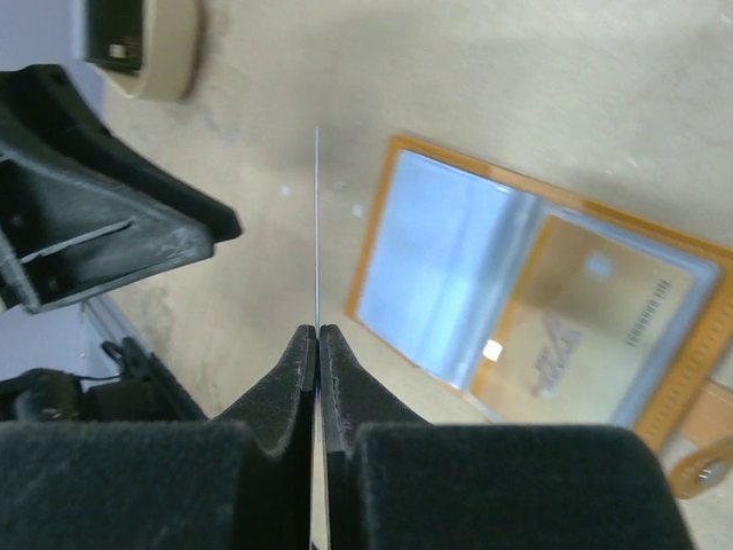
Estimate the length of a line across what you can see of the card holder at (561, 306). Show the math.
Real size ~ 16.1 cm
Edges: (363, 250), (707, 373)
Size in the image = sqrt((707 - 363)**2 + (373 - 250)**2) = 365 px
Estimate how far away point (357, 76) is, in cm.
27.0
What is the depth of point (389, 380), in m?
0.271
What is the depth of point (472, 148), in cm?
22.0
